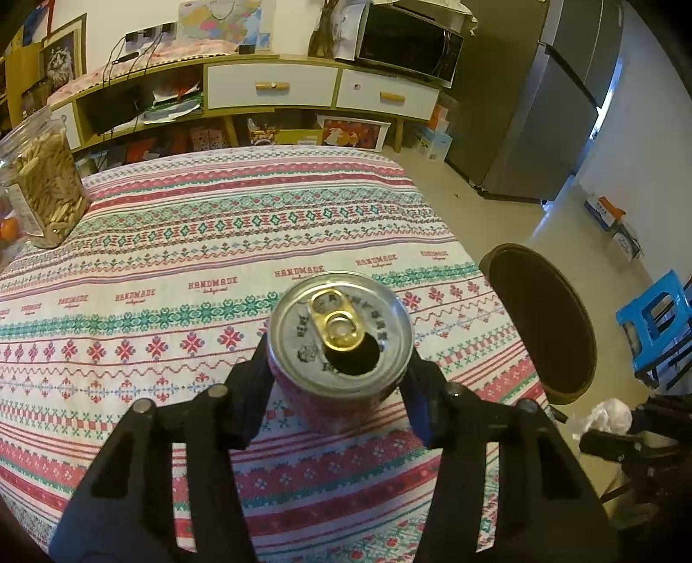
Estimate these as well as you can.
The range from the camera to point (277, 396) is 14.9 cm.
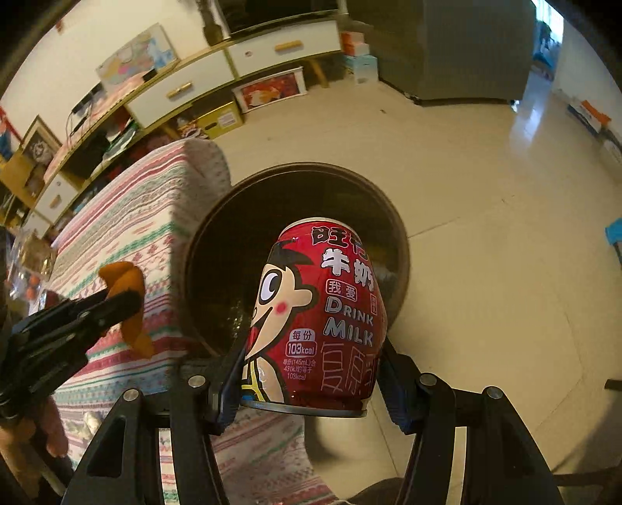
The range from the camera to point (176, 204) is 28.4 cm.
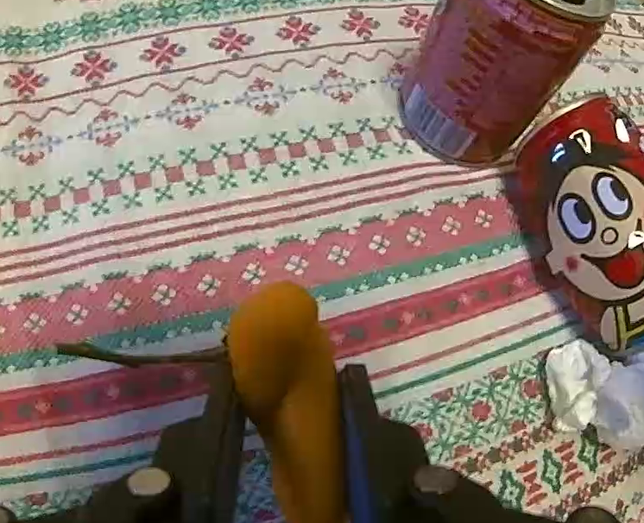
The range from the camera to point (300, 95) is 19.5 cm.
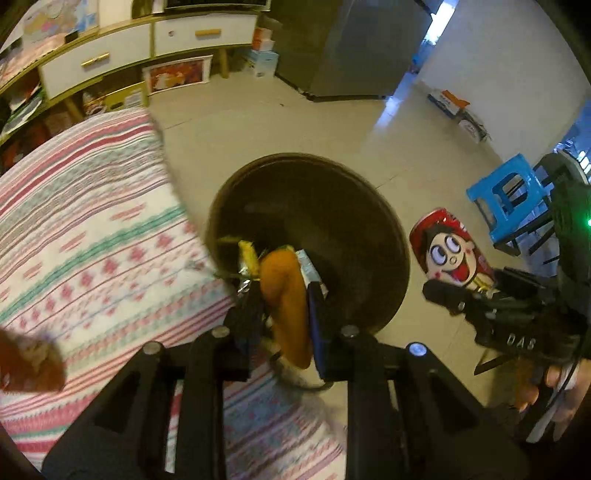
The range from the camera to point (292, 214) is 41.2 cm.
